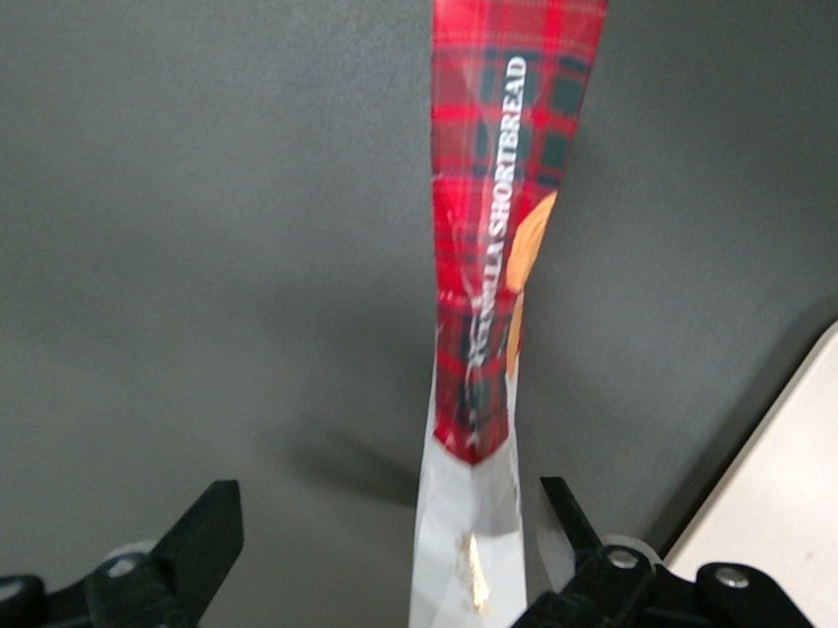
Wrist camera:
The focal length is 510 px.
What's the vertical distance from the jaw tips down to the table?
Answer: Roughly 0.084 meters
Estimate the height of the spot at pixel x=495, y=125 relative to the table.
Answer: Roughly 0.108 meters
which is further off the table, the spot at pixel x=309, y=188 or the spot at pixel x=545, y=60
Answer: The spot at pixel x=545, y=60
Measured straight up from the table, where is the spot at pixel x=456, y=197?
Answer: Roughly 0.107 meters
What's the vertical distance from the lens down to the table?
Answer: Roughly 0.231 meters
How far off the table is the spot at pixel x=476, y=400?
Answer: Roughly 0.111 meters
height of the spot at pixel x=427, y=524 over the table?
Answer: Roughly 0.102 meters
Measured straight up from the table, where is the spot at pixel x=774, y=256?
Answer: Roughly 0.000 meters
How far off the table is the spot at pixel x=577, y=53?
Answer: Roughly 0.104 meters
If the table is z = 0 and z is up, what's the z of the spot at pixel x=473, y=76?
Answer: Roughly 0.106 meters
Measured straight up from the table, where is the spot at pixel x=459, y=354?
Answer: Roughly 0.110 meters
